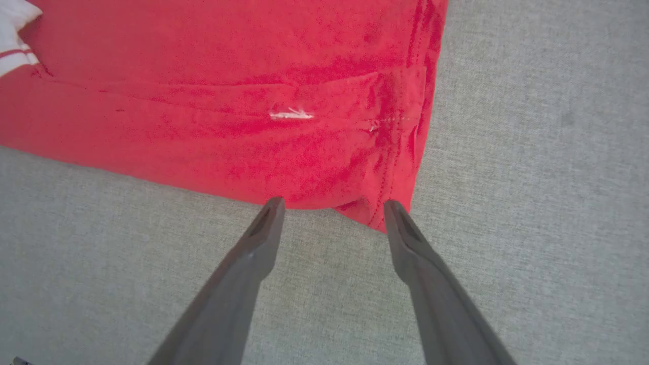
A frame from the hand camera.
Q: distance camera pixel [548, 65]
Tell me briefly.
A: Pixel [548, 65] has a depth from the camera of 5.6 inches.
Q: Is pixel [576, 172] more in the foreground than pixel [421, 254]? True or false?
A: false
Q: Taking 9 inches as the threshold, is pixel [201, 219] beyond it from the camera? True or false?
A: false
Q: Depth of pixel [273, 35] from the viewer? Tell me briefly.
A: In camera coordinates, pixel [273, 35] has a depth of 6.2 inches.
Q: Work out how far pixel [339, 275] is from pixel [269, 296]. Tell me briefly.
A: The estimated distance from pixel [269, 296] to pixel [339, 275] is 1.7 inches.
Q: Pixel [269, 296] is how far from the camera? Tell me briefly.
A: Pixel [269, 296] is at a depth of 5.7 inches.
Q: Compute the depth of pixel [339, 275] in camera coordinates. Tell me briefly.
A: From where the picture was taken, pixel [339, 275] is about 5.6 inches away.
